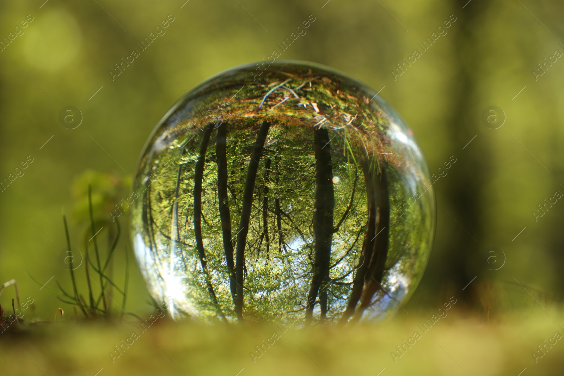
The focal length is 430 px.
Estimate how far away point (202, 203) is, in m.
0.113
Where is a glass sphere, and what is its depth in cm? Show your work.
Location: (282, 201)
Endpoints: (133, 196), (433, 203)
Size in the image = sqrt((433 - 133)^2 + (203 - 196)^2) = 300 px
Physical size: about 8.0 cm
Depth = focal length * physical size / size in the image = 430 * 8.0 / 300 = 11.5 cm
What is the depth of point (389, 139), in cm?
12.4
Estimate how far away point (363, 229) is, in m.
0.113
